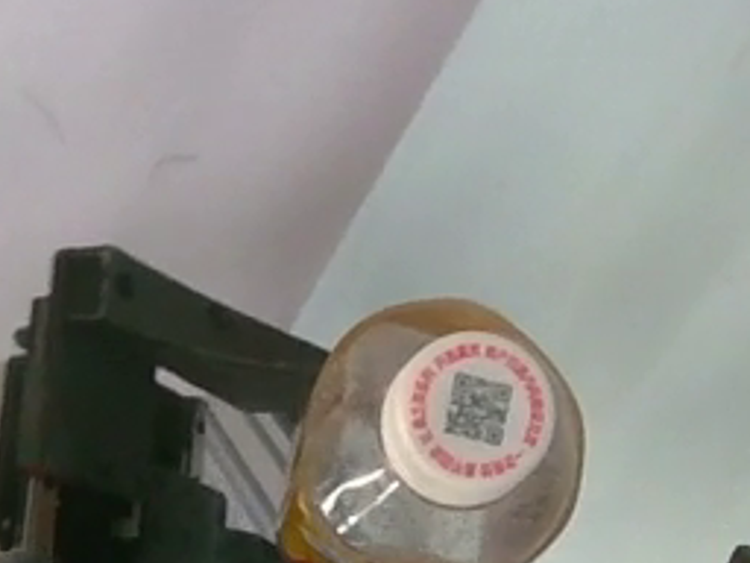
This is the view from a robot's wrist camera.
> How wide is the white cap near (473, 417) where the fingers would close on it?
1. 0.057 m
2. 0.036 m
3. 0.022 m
2
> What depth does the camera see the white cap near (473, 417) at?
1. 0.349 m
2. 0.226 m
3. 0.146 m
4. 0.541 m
2
